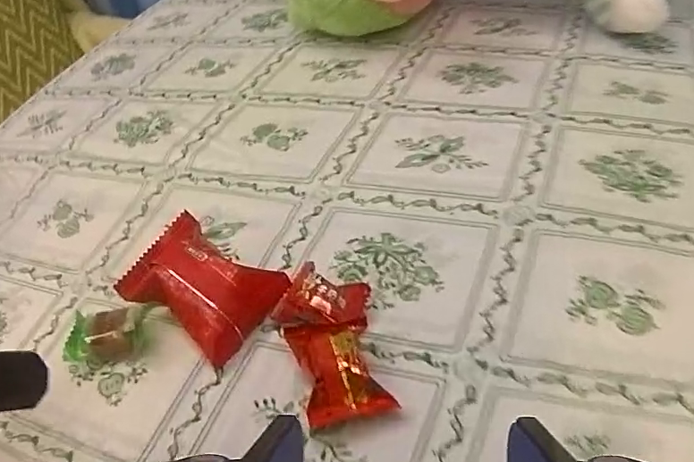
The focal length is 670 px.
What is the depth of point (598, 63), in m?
0.419
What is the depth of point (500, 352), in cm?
26.1
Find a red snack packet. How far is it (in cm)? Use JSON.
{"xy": [218, 300], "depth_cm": 27.1}
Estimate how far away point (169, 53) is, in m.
0.508
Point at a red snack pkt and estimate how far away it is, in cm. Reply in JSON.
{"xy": [313, 300], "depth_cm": 27.0}
